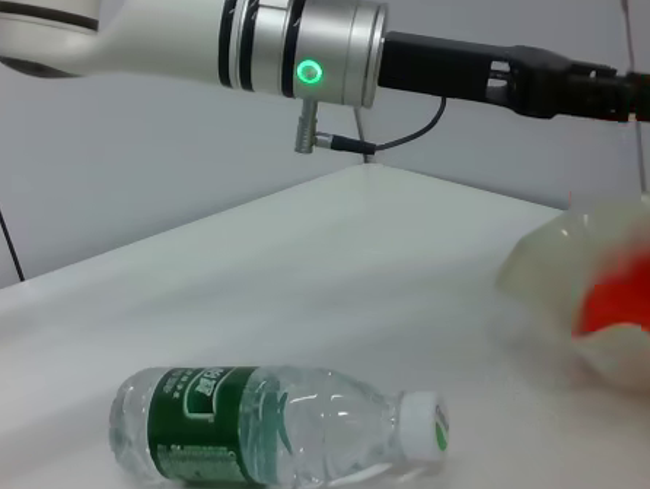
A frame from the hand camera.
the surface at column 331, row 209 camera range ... 90 cm.
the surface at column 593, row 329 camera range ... 50 cm.
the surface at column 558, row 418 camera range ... 48 cm.
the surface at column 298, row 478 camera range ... 44 cm.
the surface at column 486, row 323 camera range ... 59 cm.
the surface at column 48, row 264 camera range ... 92 cm.
